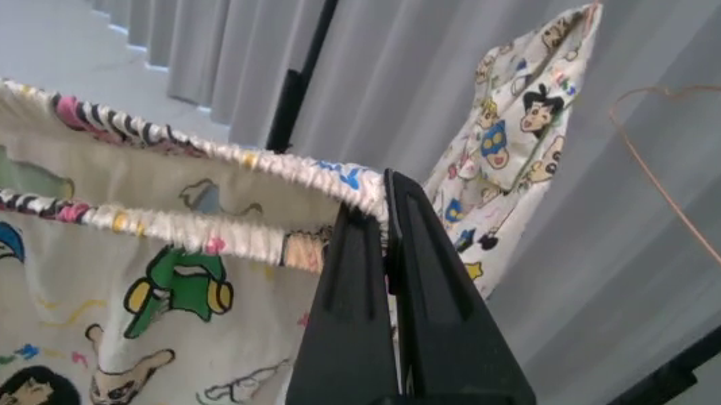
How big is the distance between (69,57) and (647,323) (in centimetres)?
227.0

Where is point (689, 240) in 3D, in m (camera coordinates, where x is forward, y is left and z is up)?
(0.974, -0.717, -0.084)

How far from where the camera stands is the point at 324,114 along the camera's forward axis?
1.521m

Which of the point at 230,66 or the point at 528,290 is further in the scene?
the point at 230,66

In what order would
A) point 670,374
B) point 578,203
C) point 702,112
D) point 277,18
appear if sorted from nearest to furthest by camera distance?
point 670,374 → point 702,112 → point 578,203 → point 277,18

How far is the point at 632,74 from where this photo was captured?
96.7cm

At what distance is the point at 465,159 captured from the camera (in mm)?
607

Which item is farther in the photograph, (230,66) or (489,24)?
(230,66)

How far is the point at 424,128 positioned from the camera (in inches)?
52.12

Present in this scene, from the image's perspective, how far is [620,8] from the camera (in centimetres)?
95.4

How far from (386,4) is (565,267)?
0.887 m

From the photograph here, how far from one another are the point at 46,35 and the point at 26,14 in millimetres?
202

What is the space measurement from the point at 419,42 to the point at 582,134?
506 millimetres

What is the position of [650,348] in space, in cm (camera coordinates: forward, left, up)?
(108.7, -70.6, -35.8)

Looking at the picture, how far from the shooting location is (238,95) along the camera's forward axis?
169.7cm

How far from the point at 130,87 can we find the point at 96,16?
0.665 meters

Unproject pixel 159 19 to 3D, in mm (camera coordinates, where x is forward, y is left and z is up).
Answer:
(1892, 897, 816)

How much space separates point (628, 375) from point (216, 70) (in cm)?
171.9

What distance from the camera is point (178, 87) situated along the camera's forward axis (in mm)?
1858

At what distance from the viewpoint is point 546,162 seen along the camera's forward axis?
17.30 inches

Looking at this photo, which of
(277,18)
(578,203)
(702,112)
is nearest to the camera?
(702,112)

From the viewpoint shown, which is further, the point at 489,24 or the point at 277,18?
the point at 277,18

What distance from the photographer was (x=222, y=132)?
1.806 metres
